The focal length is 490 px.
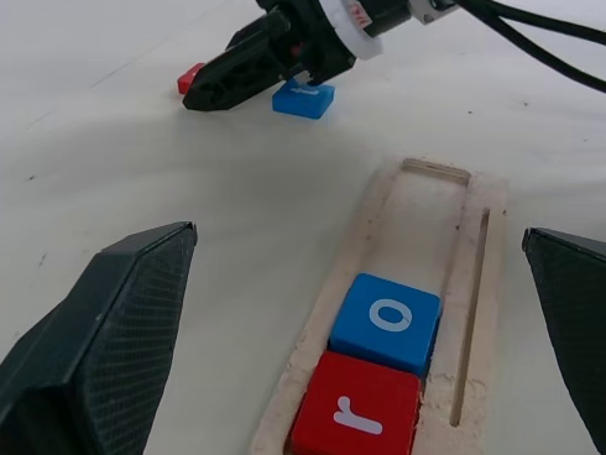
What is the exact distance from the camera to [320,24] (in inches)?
9.34

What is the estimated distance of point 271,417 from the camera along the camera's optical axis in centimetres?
12.8

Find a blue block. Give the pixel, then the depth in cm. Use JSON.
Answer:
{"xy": [304, 98], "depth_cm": 27.1}

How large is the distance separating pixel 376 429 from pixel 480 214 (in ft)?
0.370

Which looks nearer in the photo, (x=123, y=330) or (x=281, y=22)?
(x=123, y=330)

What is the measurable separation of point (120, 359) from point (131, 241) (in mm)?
25

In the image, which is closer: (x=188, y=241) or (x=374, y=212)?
(x=188, y=241)

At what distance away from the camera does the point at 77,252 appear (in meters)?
0.191

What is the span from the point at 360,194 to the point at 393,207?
1.8 centimetres

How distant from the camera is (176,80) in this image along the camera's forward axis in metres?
0.312

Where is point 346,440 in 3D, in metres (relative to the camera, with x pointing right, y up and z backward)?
(0.011, -0.052, -0.119)

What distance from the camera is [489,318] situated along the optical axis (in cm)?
15.6

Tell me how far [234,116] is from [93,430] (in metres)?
0.232

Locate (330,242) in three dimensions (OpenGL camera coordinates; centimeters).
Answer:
(1.1, -0.6, -19.6)

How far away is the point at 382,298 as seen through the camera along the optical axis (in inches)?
6.11

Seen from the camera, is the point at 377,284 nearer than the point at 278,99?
Yes

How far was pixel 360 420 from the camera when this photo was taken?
0.402 ft

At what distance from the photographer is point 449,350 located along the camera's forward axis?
146 mm
